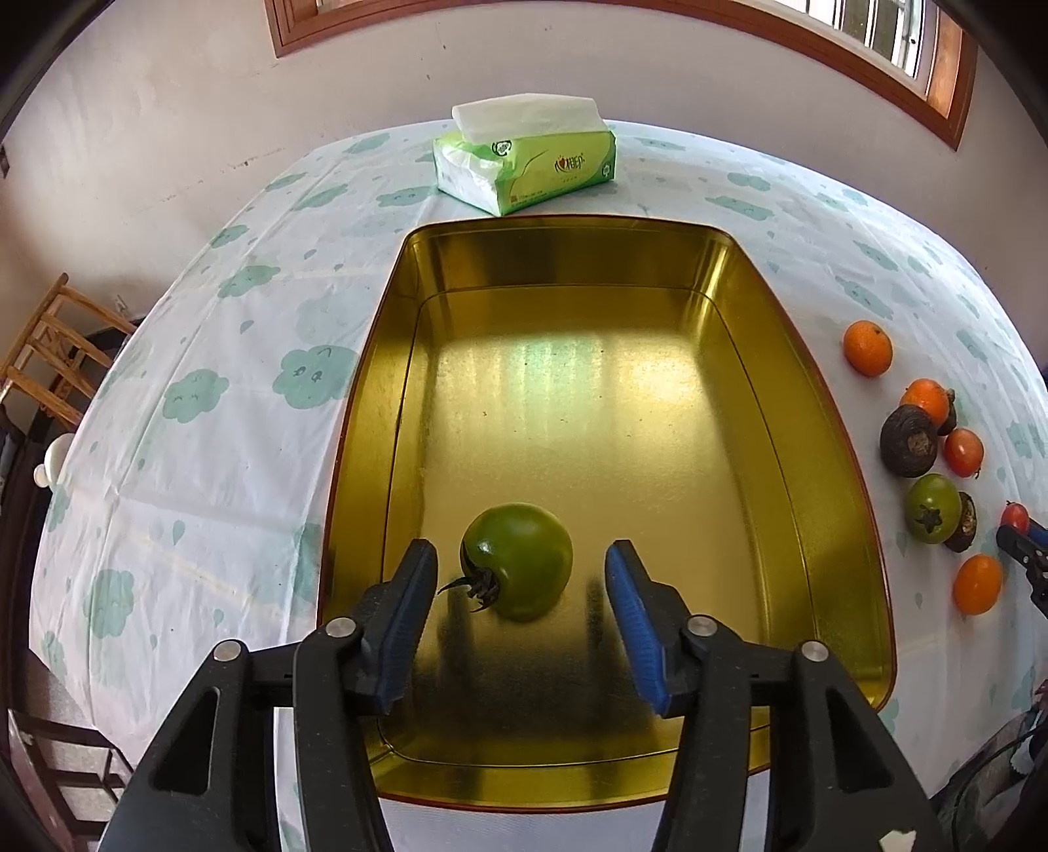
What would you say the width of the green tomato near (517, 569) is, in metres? About 0.036 m across.
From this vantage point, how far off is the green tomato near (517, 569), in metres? Estimated at 0.116 m.
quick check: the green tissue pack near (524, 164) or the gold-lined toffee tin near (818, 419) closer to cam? It looks like the gold-lined toffee tin is nearer.
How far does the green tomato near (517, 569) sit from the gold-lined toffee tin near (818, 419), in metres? About 0.129 m.
